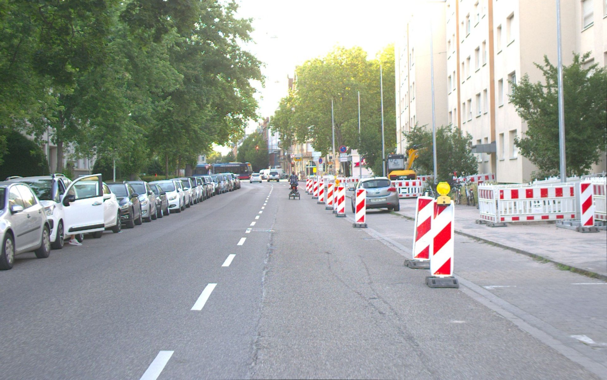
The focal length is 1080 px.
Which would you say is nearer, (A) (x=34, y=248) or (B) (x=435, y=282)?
(B) (x=435, y=282)

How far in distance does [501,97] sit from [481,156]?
4900mm

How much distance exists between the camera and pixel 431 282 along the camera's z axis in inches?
623

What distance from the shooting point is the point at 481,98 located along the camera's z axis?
69101 millimetres

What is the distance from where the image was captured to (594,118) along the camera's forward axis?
35.2 metres

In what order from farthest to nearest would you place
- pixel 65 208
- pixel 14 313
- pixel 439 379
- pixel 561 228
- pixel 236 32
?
pixel 236 32 → pixel 561 228 → pixel 65 208 → pixel 14 313 → pixel 439 379

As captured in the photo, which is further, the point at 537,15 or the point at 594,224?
the point at 537,15

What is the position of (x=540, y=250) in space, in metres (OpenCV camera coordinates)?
(4.50, 1.21, 20.35)

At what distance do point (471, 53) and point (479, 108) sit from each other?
17.3 feet

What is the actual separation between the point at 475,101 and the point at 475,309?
6108 centimetres

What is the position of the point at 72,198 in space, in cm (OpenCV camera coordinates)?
(-513, 27, 2425)

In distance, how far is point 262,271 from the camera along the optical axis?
17596 mm

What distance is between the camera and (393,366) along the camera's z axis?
8.90 meters

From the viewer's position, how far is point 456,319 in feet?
38.5

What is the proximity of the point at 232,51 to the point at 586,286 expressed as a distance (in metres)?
60.7

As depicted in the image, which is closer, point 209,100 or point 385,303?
point 385,303

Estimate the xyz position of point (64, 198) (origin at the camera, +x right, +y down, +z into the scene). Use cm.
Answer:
(-521, 26, 2382)

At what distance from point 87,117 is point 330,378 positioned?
1833 inches

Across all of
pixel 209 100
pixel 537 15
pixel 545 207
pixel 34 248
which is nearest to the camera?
pixel 34 248

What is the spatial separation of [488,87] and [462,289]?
51796 millimetres

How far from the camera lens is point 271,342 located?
1024cm

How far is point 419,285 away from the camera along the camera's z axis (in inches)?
606

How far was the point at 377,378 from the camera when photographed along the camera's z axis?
838cm
